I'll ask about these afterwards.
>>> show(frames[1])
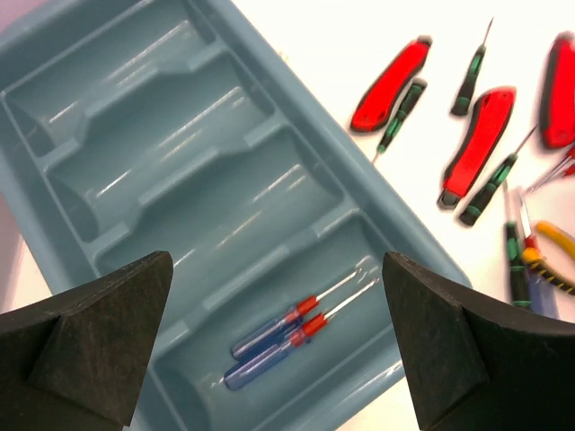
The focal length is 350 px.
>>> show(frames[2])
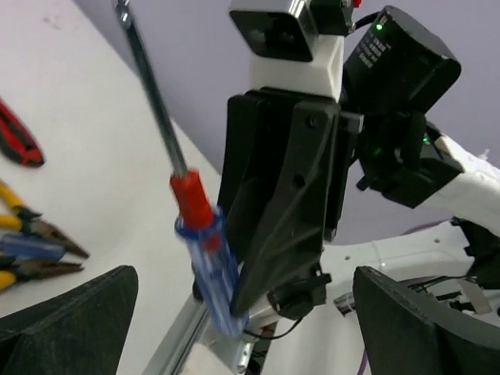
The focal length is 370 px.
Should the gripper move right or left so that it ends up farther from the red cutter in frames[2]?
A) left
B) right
B
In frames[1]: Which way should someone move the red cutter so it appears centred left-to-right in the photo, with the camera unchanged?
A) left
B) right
A
